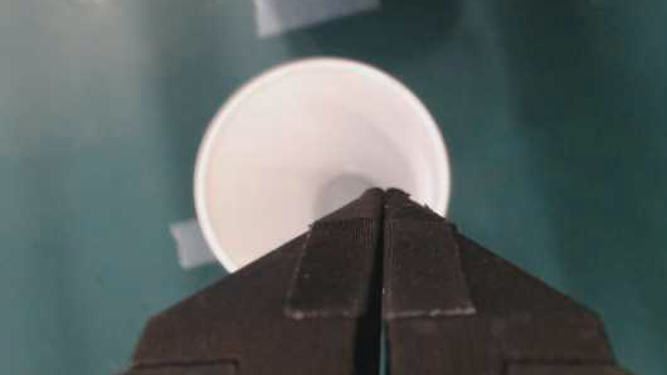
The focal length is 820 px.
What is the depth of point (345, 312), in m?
0.09
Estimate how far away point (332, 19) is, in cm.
34.1
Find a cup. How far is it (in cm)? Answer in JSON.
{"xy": [302, 154], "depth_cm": 30.6}
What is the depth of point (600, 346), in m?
0.08
